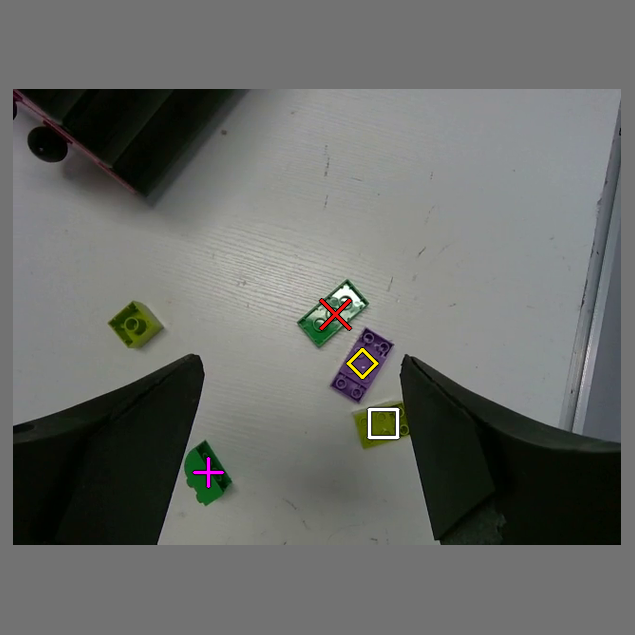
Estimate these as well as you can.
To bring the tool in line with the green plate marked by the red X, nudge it right.
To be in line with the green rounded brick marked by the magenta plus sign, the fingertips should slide 8.8 cm to the left.
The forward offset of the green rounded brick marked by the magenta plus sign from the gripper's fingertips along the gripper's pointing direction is 2.0 cm.
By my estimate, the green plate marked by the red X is 35.8 cm from the camera.
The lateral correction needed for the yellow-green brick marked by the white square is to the right.
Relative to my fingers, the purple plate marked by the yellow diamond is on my right.
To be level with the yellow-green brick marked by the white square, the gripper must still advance 6.0 cm.
